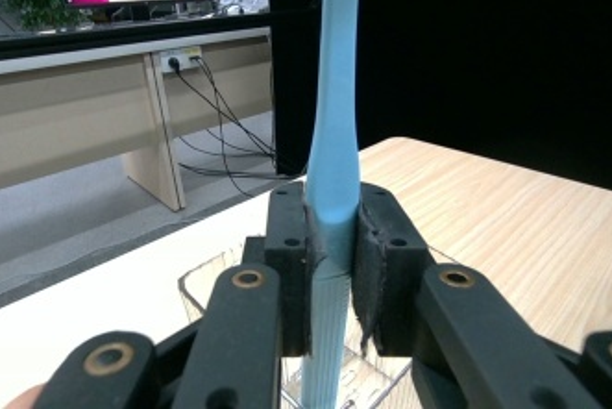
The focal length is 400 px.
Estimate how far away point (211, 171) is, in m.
2.007
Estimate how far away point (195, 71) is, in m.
1.538
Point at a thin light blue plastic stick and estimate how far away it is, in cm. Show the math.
Position in the image: (331, 173)
Edge pixels: (307, 186), (359, 187)
Span in the image = sqrt((359 - 307)^2 + (187 - 186)^2) = 52 px
True span ≈ 1.2 cm
Depth = focal length * true span / span in the image = 400 * 1.2 / 52 = 9.2 cm
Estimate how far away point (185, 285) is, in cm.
18.0
